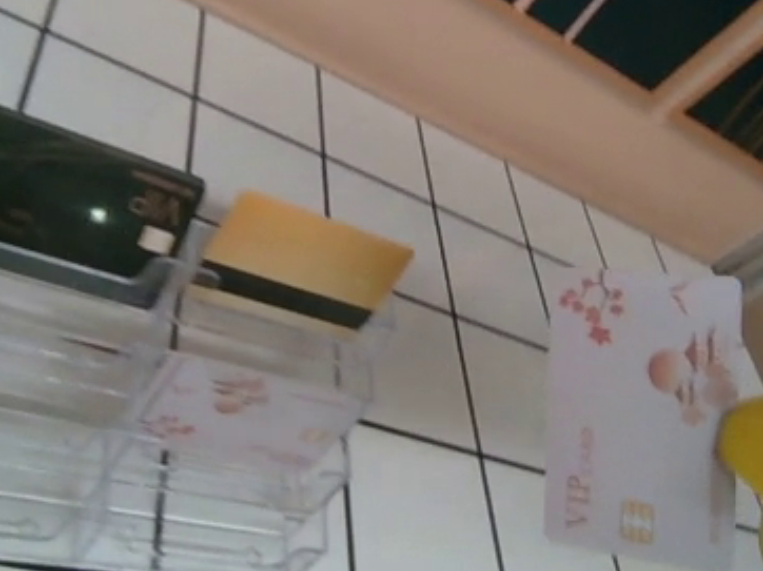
Prompt: After a horizontal flip (left swapped with right), which half of the image would the pale card @ column 226, row 405 be in, left or right?
Response: Right.

Prompt: Of the left or right border of the picture, which does the pale card @ column 226, row 405 sit nearer to?
Response: Left.

Prompt: If this photo were rotated 90 degrees counterclockwise, would the white card @ column 643, row 414 end up nearer the bottom or top?
Response: Top.

